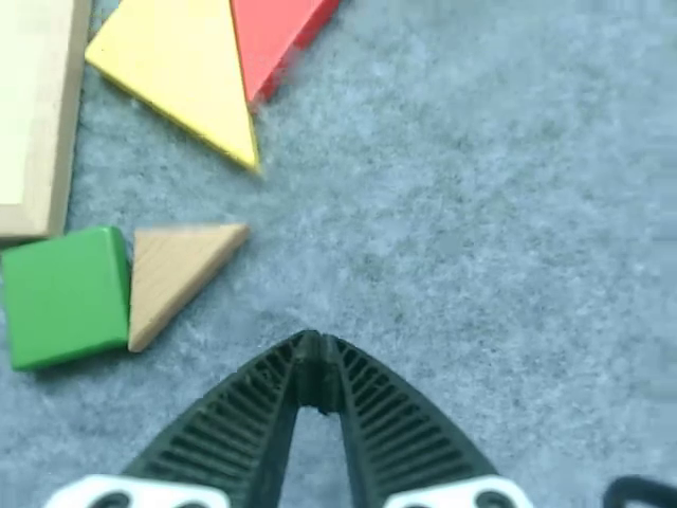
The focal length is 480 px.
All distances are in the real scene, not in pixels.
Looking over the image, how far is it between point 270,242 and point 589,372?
10.0 cm

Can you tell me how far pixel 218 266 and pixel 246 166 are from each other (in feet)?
0.102

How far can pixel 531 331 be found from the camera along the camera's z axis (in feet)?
0.454

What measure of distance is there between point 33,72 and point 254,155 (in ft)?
0.239

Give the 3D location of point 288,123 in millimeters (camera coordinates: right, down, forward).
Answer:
(-19, -41, 150)

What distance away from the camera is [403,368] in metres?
0.137

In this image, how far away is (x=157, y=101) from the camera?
0.470 feet

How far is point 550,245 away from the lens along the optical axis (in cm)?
14.2

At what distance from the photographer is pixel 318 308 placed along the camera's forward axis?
0.140 metres

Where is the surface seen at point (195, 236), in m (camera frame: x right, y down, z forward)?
(-0.044, -0.005, 0.136)

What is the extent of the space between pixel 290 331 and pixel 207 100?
7.3 cm

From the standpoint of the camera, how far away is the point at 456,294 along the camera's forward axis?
0.141 metres

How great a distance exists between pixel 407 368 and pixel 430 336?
1.1cm

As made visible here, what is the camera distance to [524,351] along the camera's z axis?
138mm

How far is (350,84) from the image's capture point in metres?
0.152

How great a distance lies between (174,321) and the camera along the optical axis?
0.463 feet

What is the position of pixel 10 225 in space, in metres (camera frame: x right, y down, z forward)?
(-0.098, -0.008, 0.138)

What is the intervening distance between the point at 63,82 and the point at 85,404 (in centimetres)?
9.7
